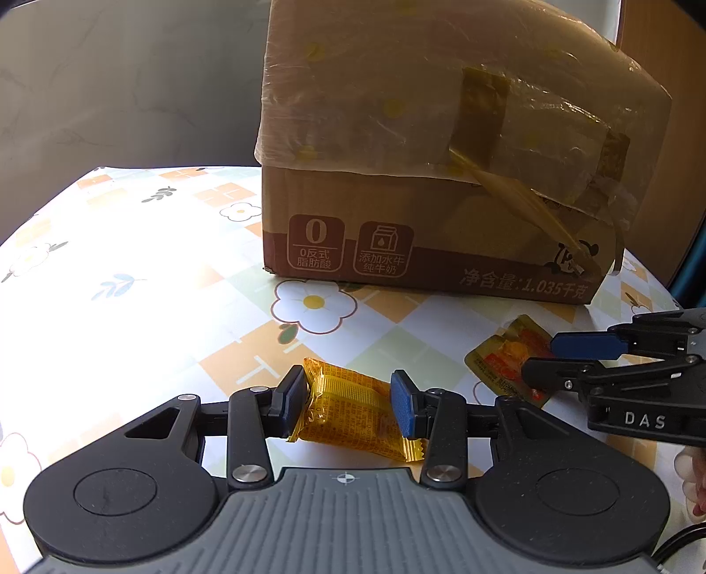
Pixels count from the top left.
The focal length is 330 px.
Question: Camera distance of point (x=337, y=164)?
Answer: 17.9 centimetres

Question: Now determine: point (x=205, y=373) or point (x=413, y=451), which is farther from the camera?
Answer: Point (x=205, y=373)

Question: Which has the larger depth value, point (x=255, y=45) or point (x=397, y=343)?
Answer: Point (x=255, y=45)

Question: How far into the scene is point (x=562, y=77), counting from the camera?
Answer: 13.4 centimetres

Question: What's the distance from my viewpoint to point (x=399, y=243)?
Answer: 21.6 centimetres

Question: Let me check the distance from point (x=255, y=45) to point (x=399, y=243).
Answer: 128.8 centimetres

